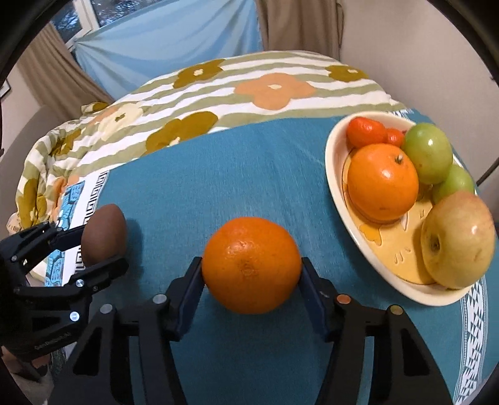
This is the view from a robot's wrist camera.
**Question:** Is the width of the orange @ (252, 260) under 7cm?
**Answer:** Yes.

**Question:** Destination is the orange @ (252, 260). Moving the teal cloth @ (179, 193) there: closer to the camera or farther from the camera?
**Answer:** Closer.

**Question:** Using the orange @ (252, 260) as the anchor, which vertical direction in the image is the teal cloth @ (179, 193)? Answer up or down.
**Answer:** Up.

